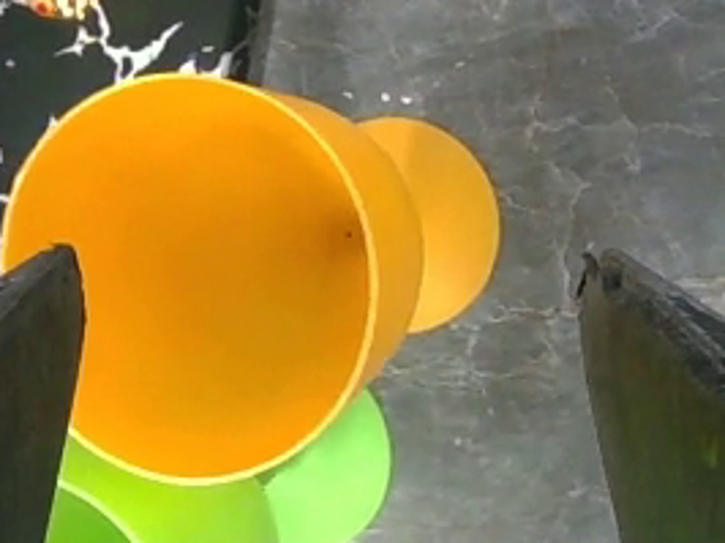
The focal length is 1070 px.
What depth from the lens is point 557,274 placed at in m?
0.355

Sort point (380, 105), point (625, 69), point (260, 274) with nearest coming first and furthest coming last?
point (260, 274), point (625, 69), point (380, 105)

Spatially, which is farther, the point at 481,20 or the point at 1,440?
the point at 481,20

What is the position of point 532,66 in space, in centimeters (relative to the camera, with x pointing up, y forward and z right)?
(6.8, 35.0, 5.6)

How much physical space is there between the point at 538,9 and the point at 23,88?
18.8cm

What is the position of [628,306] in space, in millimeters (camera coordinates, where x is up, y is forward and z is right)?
(-4, 130, 32)

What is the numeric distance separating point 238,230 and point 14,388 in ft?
0.536

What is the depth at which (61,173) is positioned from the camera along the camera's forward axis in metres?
0.226

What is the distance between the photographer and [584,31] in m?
0.344

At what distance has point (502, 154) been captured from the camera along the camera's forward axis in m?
0.356

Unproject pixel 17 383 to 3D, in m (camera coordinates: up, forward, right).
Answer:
(-0.012, 0.121, -0.039)

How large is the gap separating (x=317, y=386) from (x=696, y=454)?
0.141 meters

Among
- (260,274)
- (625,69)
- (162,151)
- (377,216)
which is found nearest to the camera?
(377,216)

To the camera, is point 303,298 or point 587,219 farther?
point 587,219

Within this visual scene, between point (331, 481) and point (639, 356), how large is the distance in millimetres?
272

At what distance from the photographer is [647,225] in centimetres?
34.5

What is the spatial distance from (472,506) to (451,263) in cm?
8.3

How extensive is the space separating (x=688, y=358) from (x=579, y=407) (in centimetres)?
25.6

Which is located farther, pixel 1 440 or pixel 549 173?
pixel 549 173

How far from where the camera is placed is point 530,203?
0.355m

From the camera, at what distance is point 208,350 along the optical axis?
0.863 feet

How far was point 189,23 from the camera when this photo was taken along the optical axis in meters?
0.363

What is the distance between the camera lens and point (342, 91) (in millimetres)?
370
